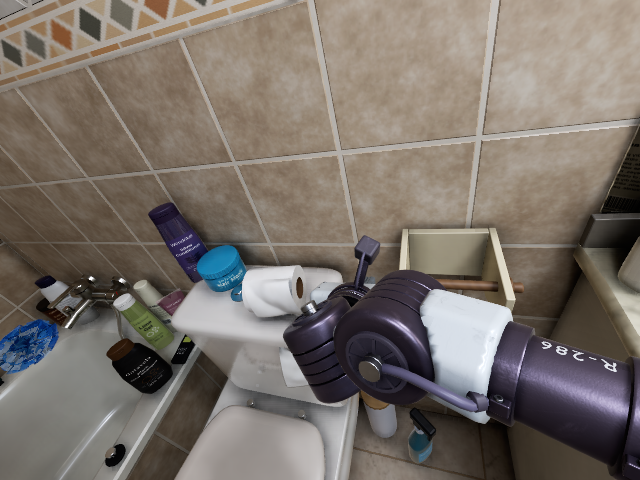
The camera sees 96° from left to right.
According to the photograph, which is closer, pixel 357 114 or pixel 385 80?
pixel 385 80

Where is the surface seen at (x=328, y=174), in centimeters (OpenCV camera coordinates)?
(1.5, -11.3, 49.9)

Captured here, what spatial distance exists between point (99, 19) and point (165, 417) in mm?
927

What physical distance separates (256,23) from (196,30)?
9.3cm

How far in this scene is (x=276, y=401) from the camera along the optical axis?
0.780 metres

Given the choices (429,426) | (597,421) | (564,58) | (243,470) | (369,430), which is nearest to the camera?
(597,421)

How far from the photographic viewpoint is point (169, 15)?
0.398 m

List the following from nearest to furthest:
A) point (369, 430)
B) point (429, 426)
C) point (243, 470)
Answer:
point (243, 470) → point (429, 426) → point (369, 430)

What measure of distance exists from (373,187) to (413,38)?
0.212m

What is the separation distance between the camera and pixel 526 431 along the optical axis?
760 millimetres

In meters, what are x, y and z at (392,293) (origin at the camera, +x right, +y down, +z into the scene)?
(0.052, 0.038, 0.207)

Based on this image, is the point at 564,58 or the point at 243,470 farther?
the point at 243,470

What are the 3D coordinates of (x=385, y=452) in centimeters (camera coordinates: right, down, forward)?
(21.8, 70.7, 96.6)

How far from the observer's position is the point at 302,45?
38.1 cm

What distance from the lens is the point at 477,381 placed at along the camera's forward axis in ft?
0.515

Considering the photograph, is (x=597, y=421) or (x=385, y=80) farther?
(x=385, y=80)

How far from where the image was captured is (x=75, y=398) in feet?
3.636

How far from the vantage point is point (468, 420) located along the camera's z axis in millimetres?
982

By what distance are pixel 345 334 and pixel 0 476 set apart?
1.443 m

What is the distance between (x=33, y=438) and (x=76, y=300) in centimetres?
48.5

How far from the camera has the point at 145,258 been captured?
83.8 cm

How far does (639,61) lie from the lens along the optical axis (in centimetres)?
31.0

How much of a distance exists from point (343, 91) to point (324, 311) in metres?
0.310
